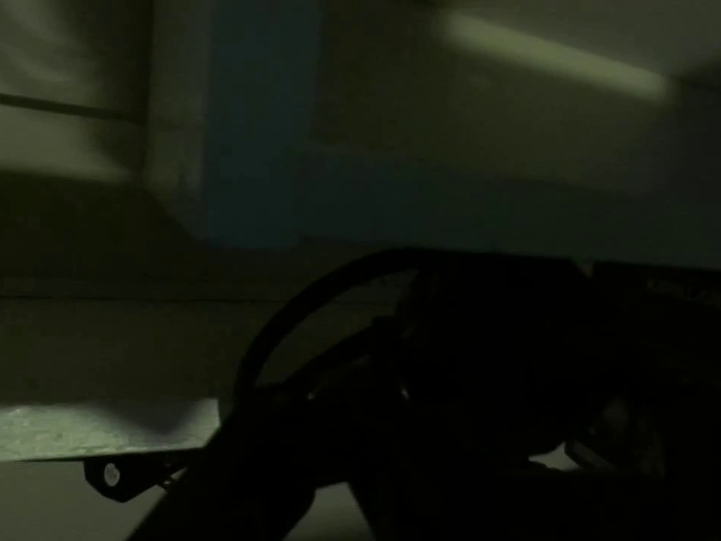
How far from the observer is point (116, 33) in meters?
0.410

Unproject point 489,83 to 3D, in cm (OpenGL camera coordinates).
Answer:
(12.2, 17.6, -51.5)

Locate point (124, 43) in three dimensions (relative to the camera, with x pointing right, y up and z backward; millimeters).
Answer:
(-171, 165, -412)

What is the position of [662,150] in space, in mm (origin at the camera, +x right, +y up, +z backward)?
(343, 136, -607)

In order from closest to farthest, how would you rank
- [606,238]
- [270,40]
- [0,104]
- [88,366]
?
[270,40] → [606,238] → [88,366] → [0,104]

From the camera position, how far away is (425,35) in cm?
48.4

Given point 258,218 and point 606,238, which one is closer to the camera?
point 258,218

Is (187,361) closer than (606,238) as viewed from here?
No

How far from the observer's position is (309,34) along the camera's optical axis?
2.79 inches

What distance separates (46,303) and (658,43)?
1.792 ft

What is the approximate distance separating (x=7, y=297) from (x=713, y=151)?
722 mm

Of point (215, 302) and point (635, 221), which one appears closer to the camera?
point (635, 221)

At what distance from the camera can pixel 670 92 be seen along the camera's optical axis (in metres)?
0.598

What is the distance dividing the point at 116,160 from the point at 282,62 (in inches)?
15.11

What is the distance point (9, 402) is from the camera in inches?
7.43

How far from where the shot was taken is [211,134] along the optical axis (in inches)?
2.72

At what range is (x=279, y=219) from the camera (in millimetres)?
73

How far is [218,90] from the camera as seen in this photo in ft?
0.225

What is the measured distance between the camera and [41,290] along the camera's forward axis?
395mm

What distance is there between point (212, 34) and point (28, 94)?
403mm

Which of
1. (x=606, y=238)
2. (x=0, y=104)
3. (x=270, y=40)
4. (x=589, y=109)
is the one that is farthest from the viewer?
(x=589, y=109)

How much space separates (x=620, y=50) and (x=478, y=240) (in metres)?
0.548

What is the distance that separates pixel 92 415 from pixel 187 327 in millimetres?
140
